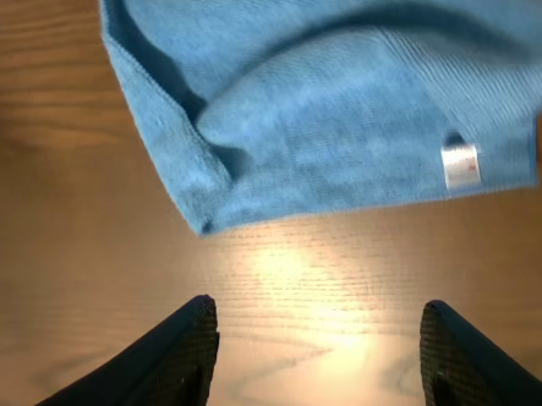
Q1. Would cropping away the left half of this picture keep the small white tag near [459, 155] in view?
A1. yes

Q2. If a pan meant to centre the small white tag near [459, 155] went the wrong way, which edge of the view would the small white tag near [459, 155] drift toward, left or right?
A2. right

